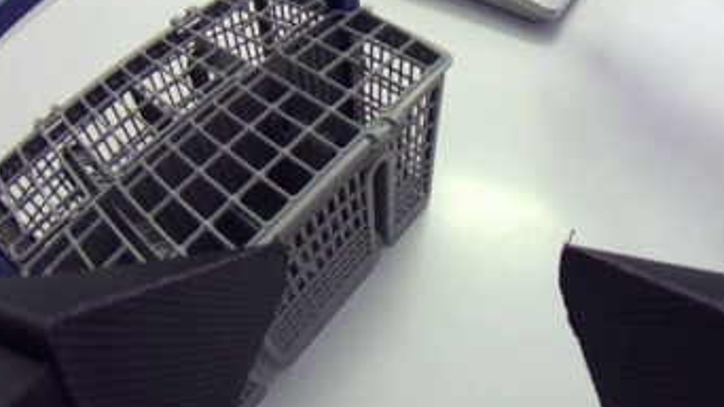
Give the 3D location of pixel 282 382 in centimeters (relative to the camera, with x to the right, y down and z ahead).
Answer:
(-4.6, 10.1, 25.6)

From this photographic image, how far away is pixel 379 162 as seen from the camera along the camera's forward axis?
220mm

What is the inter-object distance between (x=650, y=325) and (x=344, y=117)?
155mm

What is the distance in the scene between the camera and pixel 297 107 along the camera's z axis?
0.21 m

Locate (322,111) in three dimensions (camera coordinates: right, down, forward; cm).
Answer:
(-1.7, -3.9, 20.4)

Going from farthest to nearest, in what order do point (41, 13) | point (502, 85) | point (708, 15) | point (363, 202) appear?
point (41, 13) → point (708, 15) → point (502, 85) → point (363, 202)

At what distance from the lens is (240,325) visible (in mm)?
89

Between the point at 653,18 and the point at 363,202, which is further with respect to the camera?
the point at 653,18

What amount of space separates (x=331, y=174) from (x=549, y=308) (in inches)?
6.61

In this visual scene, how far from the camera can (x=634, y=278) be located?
0.07m

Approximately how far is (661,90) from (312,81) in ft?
1.10

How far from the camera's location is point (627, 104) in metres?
0.36

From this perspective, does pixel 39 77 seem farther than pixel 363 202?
Yes

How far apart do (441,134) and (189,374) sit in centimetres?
30.4

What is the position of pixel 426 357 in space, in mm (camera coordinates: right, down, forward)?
(34, 87, 260)

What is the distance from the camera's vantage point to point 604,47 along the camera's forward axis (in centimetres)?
40.4

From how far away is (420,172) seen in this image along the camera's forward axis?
275 millimetres

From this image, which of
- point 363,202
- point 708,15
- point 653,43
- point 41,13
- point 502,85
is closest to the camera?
point 363,202

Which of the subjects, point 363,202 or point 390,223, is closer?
point 363,202

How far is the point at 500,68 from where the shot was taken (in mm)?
389

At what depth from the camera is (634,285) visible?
0.228 feet

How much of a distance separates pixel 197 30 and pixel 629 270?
25.3 centimetres

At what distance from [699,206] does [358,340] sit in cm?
26.5
